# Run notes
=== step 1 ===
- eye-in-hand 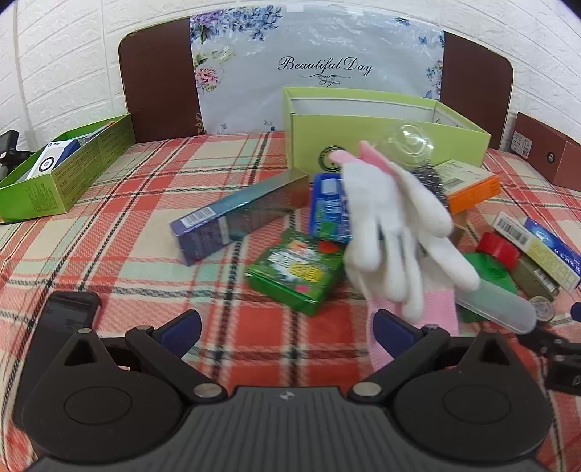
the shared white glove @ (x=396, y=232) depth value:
6.4in
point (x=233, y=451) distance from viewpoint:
1.6in
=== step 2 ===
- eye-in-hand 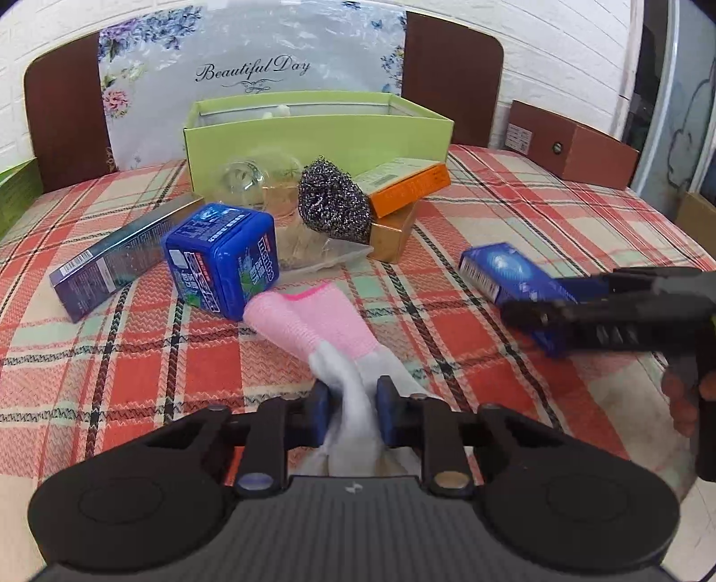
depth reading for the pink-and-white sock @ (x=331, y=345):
5.4in
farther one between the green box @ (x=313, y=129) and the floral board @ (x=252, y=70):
The floral board
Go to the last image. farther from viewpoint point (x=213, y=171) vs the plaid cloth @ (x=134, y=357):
Point (x=213, y=171)
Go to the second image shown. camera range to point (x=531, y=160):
20.8in
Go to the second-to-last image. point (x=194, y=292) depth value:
7.9in
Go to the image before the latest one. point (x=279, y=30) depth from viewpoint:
13.9in
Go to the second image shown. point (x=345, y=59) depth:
16.0in
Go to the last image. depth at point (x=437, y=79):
18.1in
